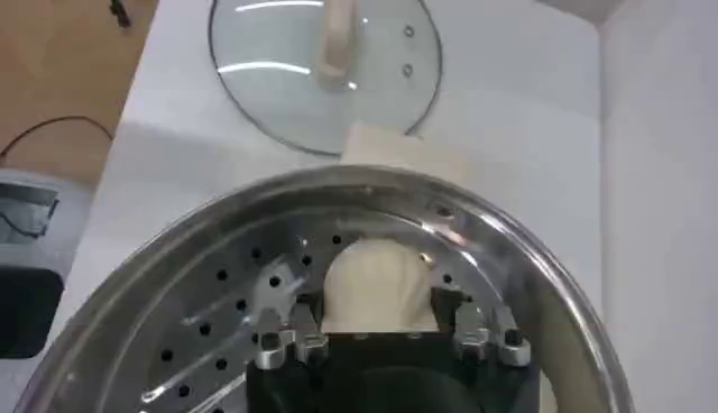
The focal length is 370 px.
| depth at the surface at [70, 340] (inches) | 5.7 |
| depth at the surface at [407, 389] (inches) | 4.3 |
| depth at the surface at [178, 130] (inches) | 16.0 |
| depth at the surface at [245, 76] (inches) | 17.0 |
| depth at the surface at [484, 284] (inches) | 10.2 |
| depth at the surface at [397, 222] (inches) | 9.8 |
